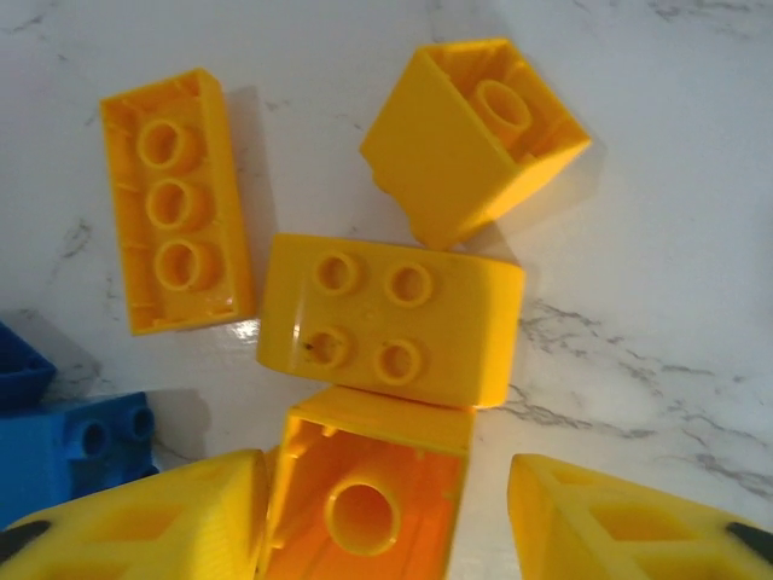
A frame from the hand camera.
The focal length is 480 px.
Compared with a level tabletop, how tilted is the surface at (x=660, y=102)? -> ~0 deg.
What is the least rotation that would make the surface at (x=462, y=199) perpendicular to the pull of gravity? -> ~38 deg.
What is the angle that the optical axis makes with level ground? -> ~77 deg.
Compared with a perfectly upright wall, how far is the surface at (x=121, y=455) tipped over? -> ~0 deg.
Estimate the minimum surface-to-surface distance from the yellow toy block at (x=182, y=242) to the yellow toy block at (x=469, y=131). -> ~1.4 inches.
